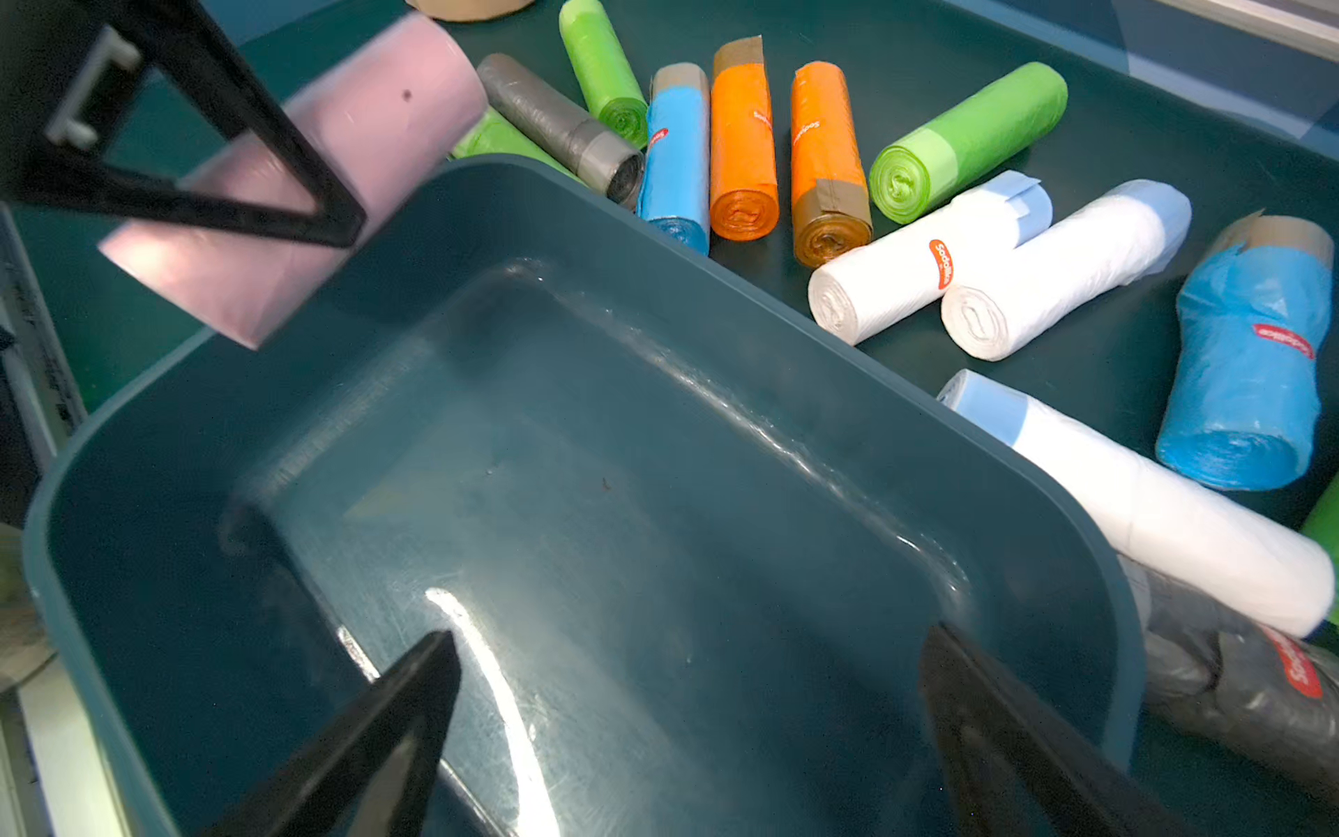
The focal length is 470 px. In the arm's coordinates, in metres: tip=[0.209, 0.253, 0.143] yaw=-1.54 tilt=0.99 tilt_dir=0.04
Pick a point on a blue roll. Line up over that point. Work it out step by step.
Blue roll: at (671, 204)
Going straight down, the gripper lands at: (685, 683)
Gap right in the picture ≈ -0.007 m
Gap up in the picture ≈ 0.238 m
Picture right, in the arm's axes = (cos(yaw), sin(yaw)) = (cos(-1.54), sin(-1.54)) = (0.031, -1.000)
Picture up, in the arm's axes = (-sin(yaw), cos(yaw)) = (1.000, 0.031)
Move = gap right * picture right + gap up * picture up = -0.007 * (0.031, -1.000) + 0.238 * (1.000, 0.031) = (0.238, 0.014) m
Goal = tip + move = (0.209, 0.253) + (0.238, 0.014) = (0.447, 0.267) m
Length of the move = sqrt(0.238^2 + 0.014^2) = 0.238 m
Lined up already (within 0.02 m)? 0.238 >= 0.02, so no
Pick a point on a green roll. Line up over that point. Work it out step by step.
Green roll: at (616, 102)
Going straight down, the gripper lands at: (685, 683)
Gap right in the picture ≈ -0.047 m
Gap up in the picture ≈ 0.335 m
Picture right, in the arm's axes = (cos(yaw), sin(yaw)) = (cos(-1.54), sin(-1.54)) = (0.031, -1.000)
Picture up, in the arm's axes = (-sin(yaw), cos(yaw)) = (1.000, 0.031)
Move = gap right * picture right + gap up * picture up = -0.047 * (0.031, -1.000) + 0.335 * (1.000, 0.031) = (0.334, 0.057) m
Goal = tip + move = (0.209, 0.253) + (0.334, 0.057) = (0.543, 0.310) m
Length of the move = sqrt(0.334^2 + 0.057^2) = 0.339 m
Lined up already (within 0.02 m)? 0.339 >= 0.02, so no
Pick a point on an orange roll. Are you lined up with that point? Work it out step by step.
Orange roll: at (746, 207)
Going straight down, the gripper lands at: (685, 683)
Gap right in the picture ≈ 0.042 m
Gap up in the picture ≈ 0.251 m
Picture right, in the arm's axes = (cos(yaw), sin(yaw)) = (cos(-1.54), sin(-1.54)) = (0.031, -1.000)
Picture up, in the arm's axes = (-sin(yaw), cos(yaw)) = (1.000, 0.031)
Move = gap right * picture right + gap up * picture up = 0.042 * (0.031, -1.000) + 0.251 * (1.000, 0.031) = (0.252, -0.034) m
Goal = tip + move = (0.209, 0.253) + (0.252, -0.034) = (0.461, 0.219) m
Length of the move = sqrt(0.252^2 + (-0.034)^2) = 0.254 m
Lined up (within 0.02 m)? 0.254 >= 0.02, so no
